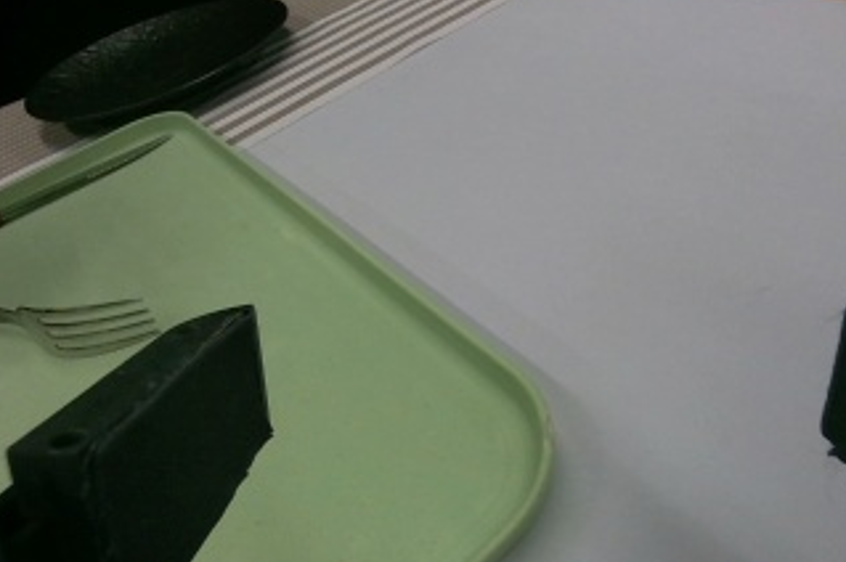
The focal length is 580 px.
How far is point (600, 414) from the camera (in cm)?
17.3
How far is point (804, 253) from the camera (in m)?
0.202
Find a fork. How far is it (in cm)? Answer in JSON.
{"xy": [78, 330], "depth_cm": 24.9}
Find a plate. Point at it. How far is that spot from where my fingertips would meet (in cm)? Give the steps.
Where the fingertips would meet: pixel (535, 316), depth: about 11.2 cm
Plate: pixel (173, 56), depth: about 47.6 cm
Ahead = object depth - fingertip depth = 47.6 - 11.2 = 36.4 cm
Right of the fingertips: about -27.1 cm
Down from the fingertips: about -19.5 cm
Straight-line distance = sqrt(ahead^2 + right^2 + down^2) = sqrt(36.4^2 + (-27.1)^2 + (-19.5)^2) = 49.4 cm
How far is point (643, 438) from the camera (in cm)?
16.4
